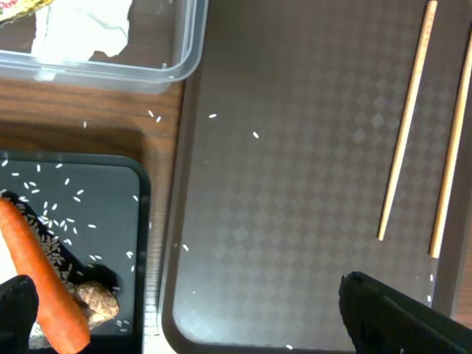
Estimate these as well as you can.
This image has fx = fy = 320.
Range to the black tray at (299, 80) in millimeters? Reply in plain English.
The depth is 303 mm.

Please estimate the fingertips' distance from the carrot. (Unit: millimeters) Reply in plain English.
191 mm, roughly.

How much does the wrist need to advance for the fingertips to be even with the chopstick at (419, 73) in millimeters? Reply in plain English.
262 mm or so.

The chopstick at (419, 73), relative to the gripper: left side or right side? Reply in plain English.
That's right.

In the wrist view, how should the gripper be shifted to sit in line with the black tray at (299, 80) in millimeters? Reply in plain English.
You'd go 105 mm to the right and 22 mm up.

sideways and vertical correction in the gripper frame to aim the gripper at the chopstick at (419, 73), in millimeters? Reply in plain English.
Aligning the claw with the chopstick at (419, 73) in the gripper's own frame takes 232 mm to the right and 26 mm up.

